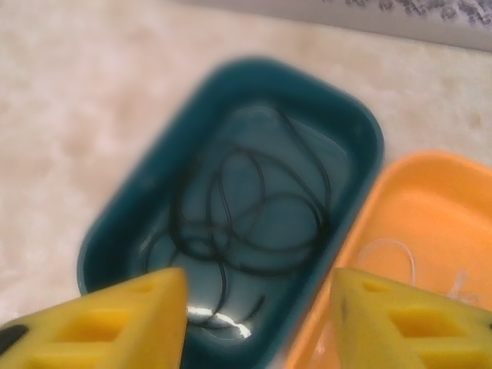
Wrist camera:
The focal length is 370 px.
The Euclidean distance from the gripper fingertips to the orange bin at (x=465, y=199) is 275 mm.
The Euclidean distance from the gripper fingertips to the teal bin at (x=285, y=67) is 250 mm.
